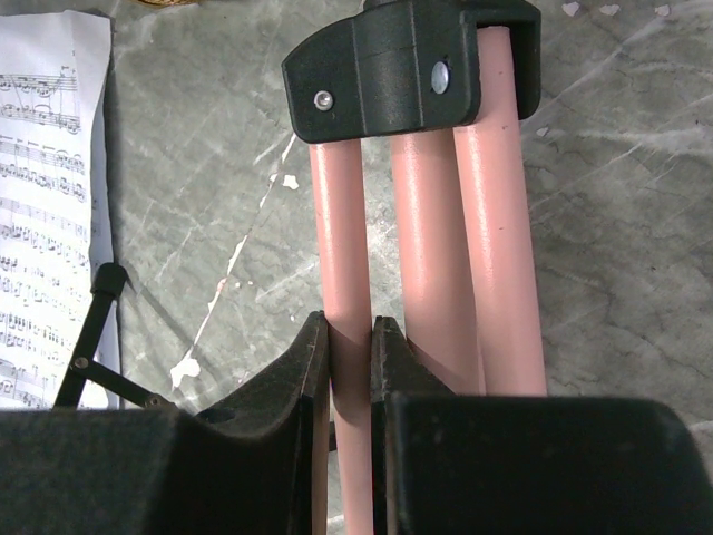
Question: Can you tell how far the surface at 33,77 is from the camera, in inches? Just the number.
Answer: 12.0

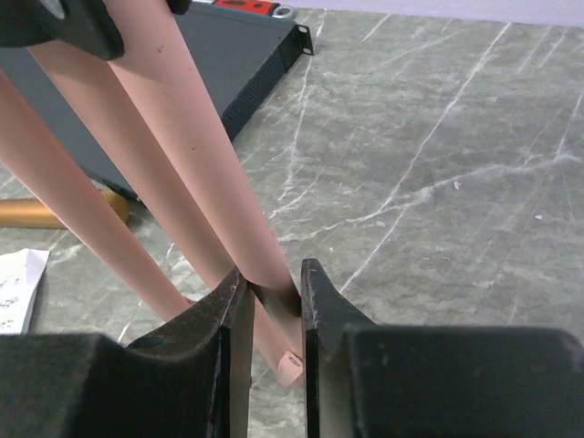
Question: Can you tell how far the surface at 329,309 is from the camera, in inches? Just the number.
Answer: 3.6

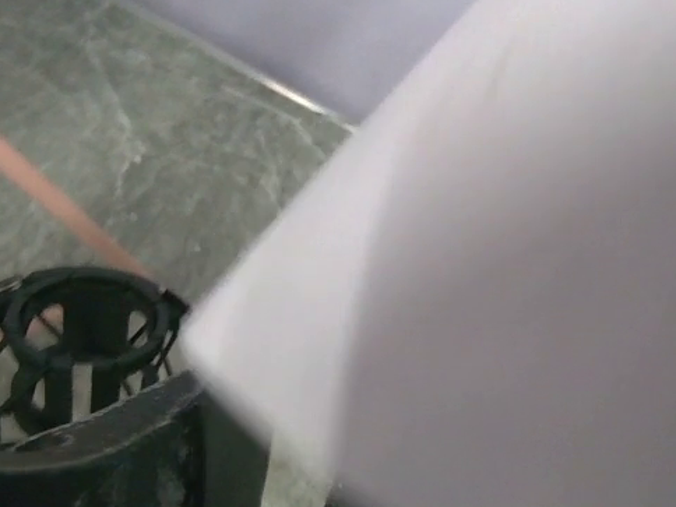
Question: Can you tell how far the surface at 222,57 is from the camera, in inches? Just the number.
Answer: 30.4

